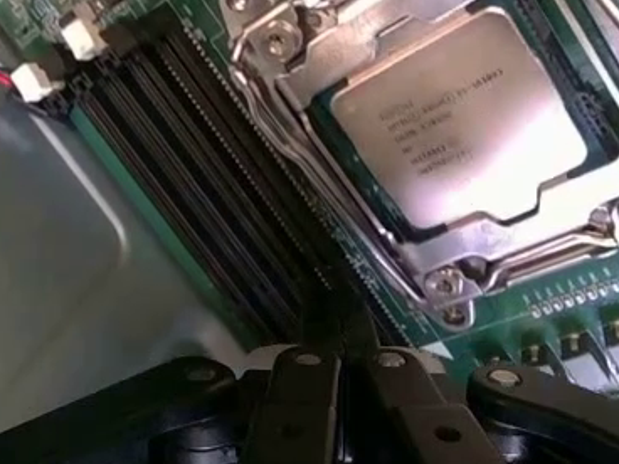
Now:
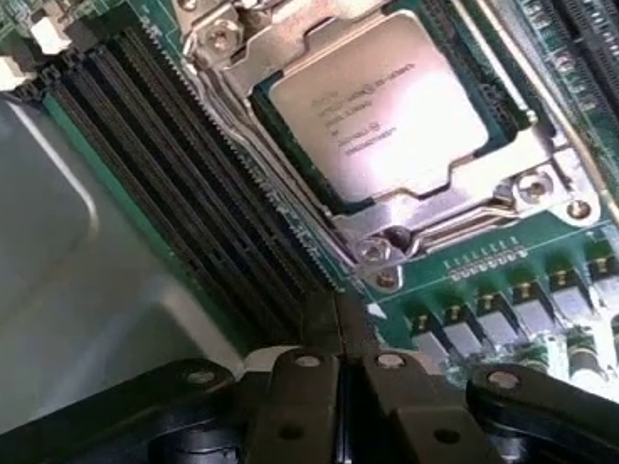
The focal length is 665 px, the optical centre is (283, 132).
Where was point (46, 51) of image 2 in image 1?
[78, 56]
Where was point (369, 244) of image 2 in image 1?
[439, 276]
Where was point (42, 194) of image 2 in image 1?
[69, 217]
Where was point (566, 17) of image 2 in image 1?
out of view
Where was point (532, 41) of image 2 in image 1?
out of view
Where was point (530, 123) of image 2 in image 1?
out of view
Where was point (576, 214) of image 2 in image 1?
out of view
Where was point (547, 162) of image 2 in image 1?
out of view
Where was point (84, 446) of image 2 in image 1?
on the gripper
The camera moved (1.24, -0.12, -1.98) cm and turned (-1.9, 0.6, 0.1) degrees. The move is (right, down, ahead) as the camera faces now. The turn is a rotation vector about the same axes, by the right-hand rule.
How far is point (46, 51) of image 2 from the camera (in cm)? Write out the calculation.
Same point in image 1: (78, 56)
Lens distortion: small
Without the rotation = (78, 56) rotated by (1.9, -0.6, -0.1) degrees = (69, 34)
Shift in x = 69 − 46 = 23 px
Pixels from centre = 69 − 283 = -214 px
Depth = (focal length × move right − pixels from centre × move ahead) / shift = (665 × 1.24 − (-214) × (-1.98)) / 23 = (824.6 − 423.72) / 23 = 400.88 / 23 = 17.4 cm
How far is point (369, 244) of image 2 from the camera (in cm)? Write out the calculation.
Same point in image 1: (439, 276)
Lens distortion: small
Without the rotation = (439, 276) rotated by (1.9, -0.6, -0.1) degrees = (431, 252)
Shift in x = 431 − 369 = 62 px
Pixels from centre = 431 − 283 = 148 px
Depth = (focal length × move right − pixels from centre × move ahead) / shift = (665 × 1.24 − 148 × (-1.98)) / 62 = (824.6 − (-293.04)) / 62 = 1117.64 / 62 = 18.0 cm
